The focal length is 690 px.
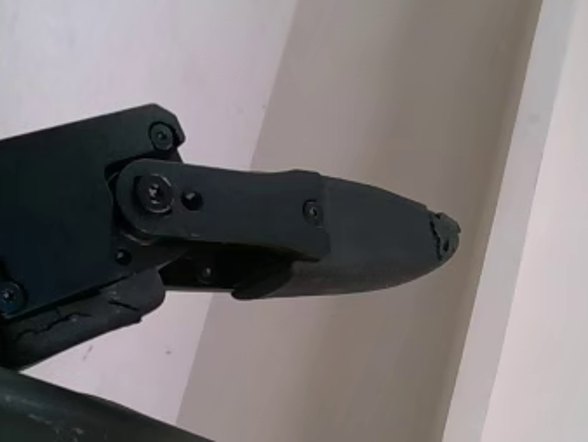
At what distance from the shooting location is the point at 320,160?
0.819m

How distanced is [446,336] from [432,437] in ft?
0.361

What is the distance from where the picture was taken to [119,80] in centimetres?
38.8

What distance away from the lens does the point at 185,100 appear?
49.7 centimetres

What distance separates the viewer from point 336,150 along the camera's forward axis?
0.833 m

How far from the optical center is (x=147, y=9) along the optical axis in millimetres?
408

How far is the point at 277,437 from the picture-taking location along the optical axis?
0.733m

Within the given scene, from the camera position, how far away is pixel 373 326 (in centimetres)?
75.8

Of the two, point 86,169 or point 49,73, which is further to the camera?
point 49,73

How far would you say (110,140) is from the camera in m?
0.089

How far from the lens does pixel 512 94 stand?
0.852 m

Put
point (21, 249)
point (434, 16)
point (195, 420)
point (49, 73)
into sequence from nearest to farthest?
point (21, 249), point (49, 73), point (195, 420), point (434, 16)

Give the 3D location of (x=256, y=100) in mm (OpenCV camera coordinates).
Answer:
(-39, -118, 691)

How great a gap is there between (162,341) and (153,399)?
0.061m

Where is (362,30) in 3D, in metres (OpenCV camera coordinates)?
(0.082, -0.234, 0.893)

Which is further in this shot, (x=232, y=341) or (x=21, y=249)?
(x=232, y=341)

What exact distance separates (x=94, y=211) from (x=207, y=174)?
17mm

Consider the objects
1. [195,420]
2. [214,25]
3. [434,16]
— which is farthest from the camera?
[434,16]

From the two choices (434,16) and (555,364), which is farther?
(434,16)

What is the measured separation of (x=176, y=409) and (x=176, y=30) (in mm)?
415

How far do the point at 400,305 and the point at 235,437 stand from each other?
0.232 meters

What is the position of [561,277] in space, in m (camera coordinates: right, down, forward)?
(0.299, 0.066, 0.811)

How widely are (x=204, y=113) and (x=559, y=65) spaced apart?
15.51 inches
